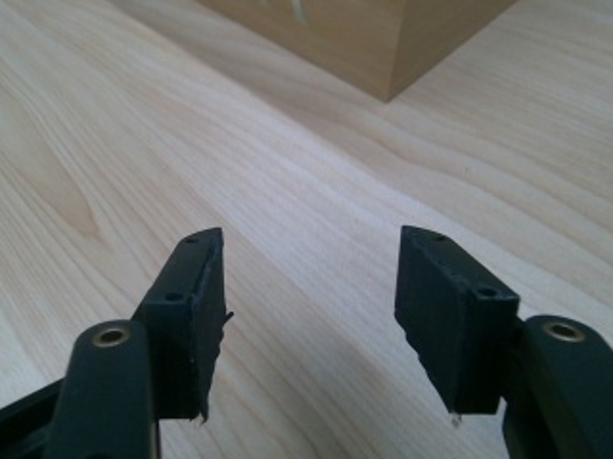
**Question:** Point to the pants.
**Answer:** I don't see the pants anywhere in the frame.

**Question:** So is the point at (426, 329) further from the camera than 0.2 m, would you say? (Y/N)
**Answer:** N.

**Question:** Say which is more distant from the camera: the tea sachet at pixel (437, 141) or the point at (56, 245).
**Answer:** I can't find the tea sachet in this picture.

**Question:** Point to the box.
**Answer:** (370, 48)

